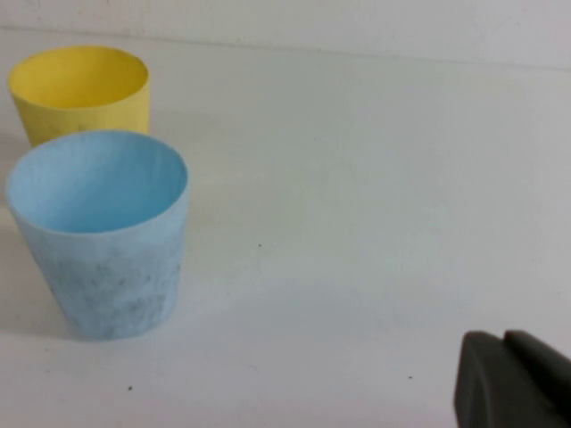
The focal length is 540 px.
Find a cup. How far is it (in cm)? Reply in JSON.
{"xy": [98, 198], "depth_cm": 28.0}
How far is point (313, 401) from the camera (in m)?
0.264
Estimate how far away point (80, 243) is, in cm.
21.6
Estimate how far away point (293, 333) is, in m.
0.293
